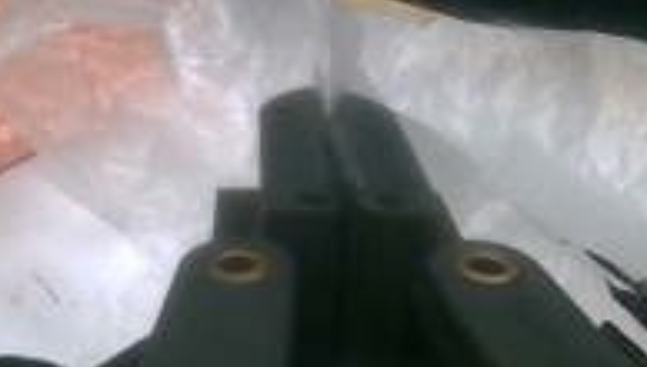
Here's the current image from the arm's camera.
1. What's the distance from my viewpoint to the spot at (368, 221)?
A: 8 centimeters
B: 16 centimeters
A
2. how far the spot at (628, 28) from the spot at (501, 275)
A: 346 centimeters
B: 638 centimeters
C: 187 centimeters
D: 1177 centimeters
C
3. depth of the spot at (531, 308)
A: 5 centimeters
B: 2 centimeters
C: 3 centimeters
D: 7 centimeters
D
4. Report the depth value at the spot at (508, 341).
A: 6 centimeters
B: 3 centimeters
A
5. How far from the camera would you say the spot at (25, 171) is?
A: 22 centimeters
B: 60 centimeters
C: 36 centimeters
C
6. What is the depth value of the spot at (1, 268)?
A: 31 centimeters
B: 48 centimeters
A
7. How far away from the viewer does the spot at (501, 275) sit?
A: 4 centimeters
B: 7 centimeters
B
